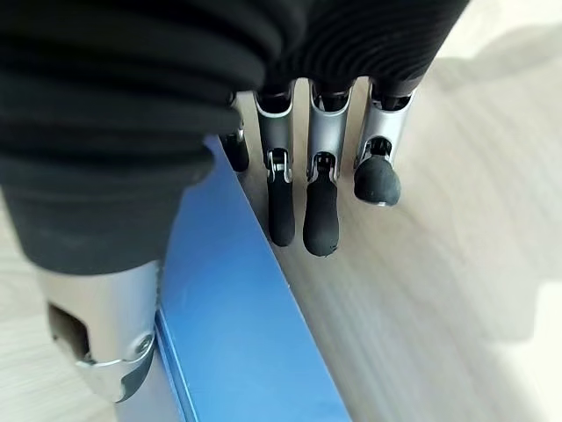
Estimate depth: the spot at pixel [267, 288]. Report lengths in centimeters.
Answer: Somewhere near 10.8cm.
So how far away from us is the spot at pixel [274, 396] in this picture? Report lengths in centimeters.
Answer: It's 9.7cm away.
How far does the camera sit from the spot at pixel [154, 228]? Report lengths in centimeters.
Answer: Somewhere near 6.1cm.
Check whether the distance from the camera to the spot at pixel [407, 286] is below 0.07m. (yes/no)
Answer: no
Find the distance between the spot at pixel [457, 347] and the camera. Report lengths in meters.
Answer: Roughly 0.131m.
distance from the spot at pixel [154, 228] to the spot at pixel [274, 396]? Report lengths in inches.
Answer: Estimated: 2.9in.
